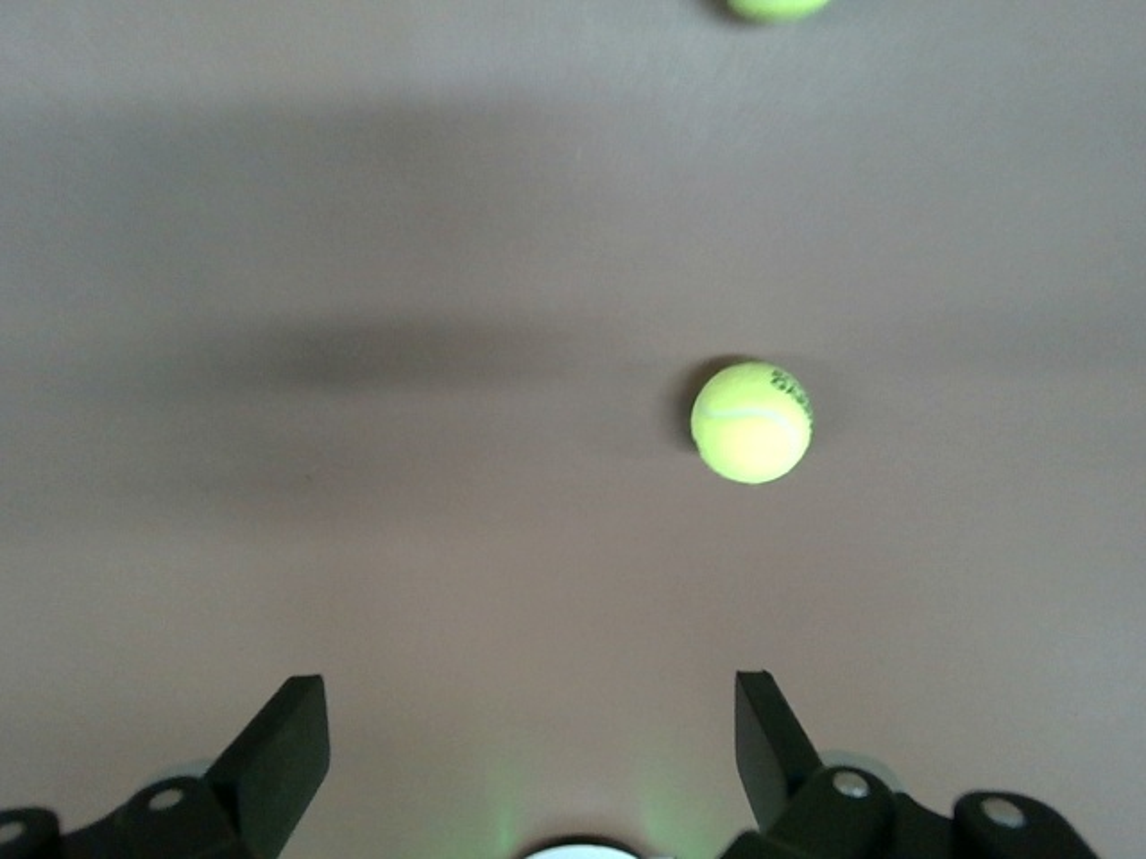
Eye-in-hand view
how far away is the tennis ball at (x=749, y=410) from the camera in this shot
Answer in millimeters. Digits only.
369
Exceeds 94 mm in width: the tennis ball at (x=749, y=410)? Yes or no?
No.
